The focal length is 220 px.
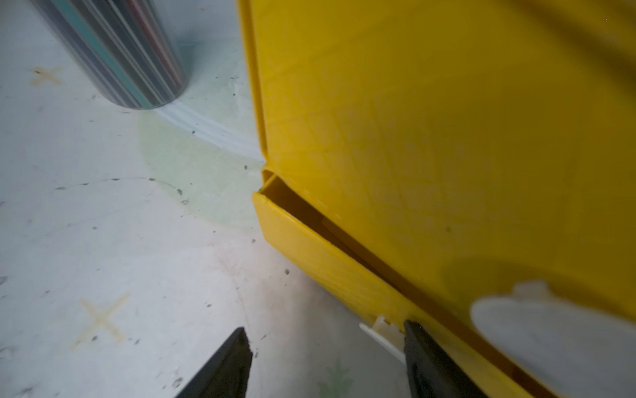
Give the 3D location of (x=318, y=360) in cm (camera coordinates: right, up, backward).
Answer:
(-0.2, -8.7, -13.6)

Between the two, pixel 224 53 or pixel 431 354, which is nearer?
pixel 431 354

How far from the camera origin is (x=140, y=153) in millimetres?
169

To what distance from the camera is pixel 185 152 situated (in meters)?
0.175

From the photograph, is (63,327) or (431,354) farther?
(63,327)

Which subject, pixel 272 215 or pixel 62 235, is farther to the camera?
pixel 62 235

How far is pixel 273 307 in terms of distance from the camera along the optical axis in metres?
0.144

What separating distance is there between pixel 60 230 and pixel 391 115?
0.206 metres

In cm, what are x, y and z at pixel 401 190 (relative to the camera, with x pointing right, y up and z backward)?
(2.2, 0.4, -6.2)

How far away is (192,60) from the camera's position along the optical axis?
20.8 cm

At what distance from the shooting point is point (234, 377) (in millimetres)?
82

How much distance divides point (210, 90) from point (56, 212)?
0.136 metres

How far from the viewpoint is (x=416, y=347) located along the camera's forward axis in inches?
3.33

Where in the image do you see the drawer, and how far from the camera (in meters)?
[412,120], 0.051 meters

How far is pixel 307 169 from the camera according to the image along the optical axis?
0.261 ft

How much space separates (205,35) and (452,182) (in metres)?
0.271

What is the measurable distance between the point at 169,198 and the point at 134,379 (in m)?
0.101

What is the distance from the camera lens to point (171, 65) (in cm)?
16.8
